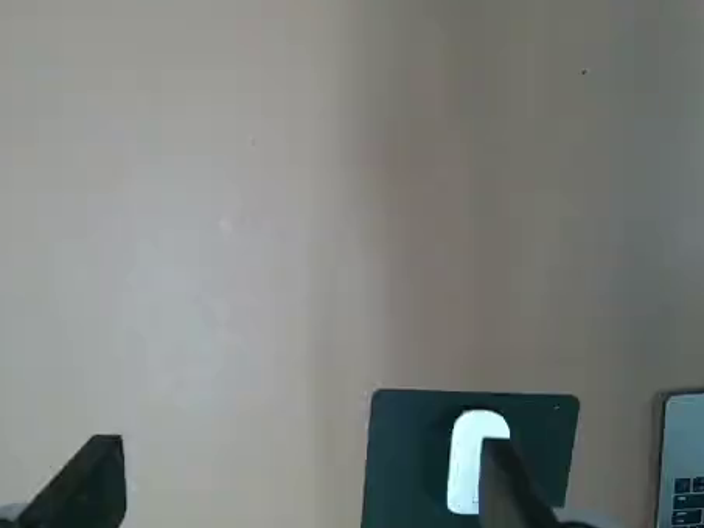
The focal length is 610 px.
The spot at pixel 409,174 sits 54.1 cm from the camera.
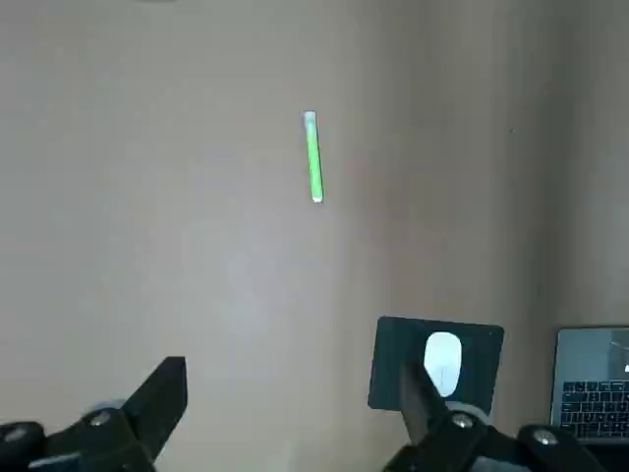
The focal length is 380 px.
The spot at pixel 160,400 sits 11.9 cm from the camera.
